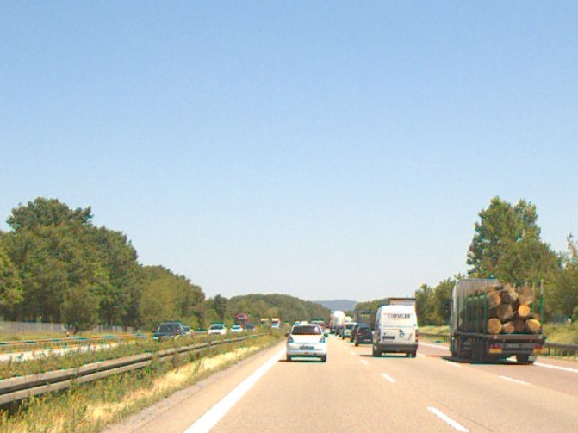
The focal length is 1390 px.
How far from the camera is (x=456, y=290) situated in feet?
235

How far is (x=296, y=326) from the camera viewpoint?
2213 inches

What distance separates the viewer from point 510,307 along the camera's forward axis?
192 ft

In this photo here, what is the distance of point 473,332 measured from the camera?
6511 centimetres

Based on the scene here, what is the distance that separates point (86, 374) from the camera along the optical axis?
2530 centimetres

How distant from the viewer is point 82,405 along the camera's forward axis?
2147 centimetres

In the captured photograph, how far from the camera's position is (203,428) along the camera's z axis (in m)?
20.1

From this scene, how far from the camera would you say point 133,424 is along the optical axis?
21745 mm

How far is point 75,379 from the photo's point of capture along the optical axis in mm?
23667
